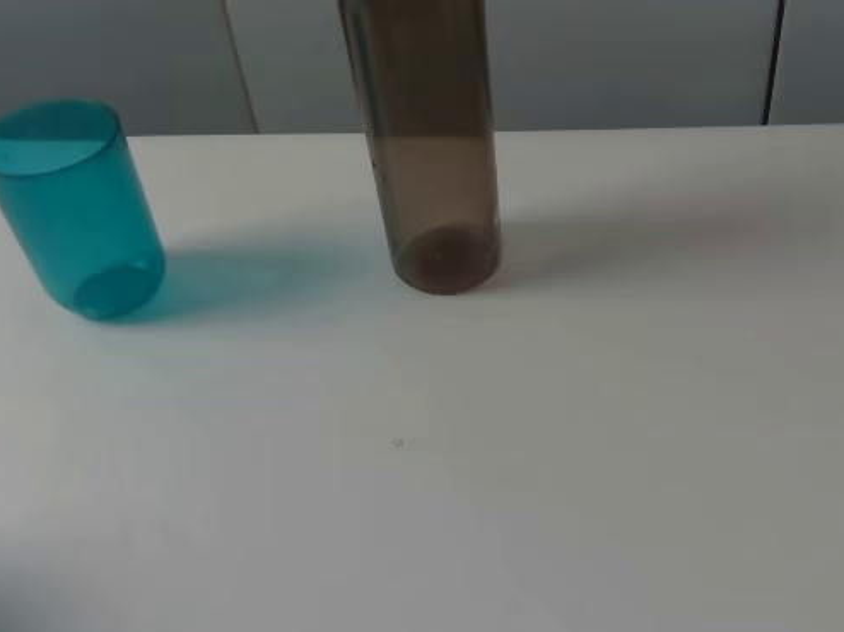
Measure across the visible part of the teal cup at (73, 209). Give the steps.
Actual span: about 11.2 cm
Edge pixels: (38, 105), (110, 318)
Span in the image = sqrt((110 - 38)^2 + (318 - 105)^2) = 225 px
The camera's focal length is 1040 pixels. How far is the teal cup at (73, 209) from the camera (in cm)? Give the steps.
Distance = focal length * actual span / span in the image = 1040 * 11.2 / 225 = 51.8 cm
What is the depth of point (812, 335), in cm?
53.5
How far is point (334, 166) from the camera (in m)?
0.649
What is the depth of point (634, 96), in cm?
81.4
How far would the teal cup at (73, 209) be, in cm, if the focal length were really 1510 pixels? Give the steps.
Distance = focal length * actual span / span in the image = 1510 * 11.2 / 225 = 75.2 cm
